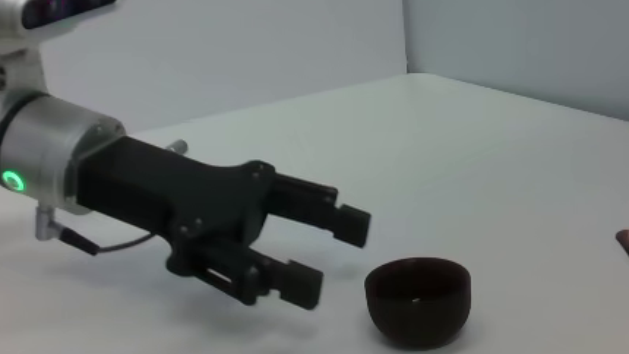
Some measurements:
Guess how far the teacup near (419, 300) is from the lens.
The depth is 44.4 centimeters.
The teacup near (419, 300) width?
Looks like 4.8 centimeters.
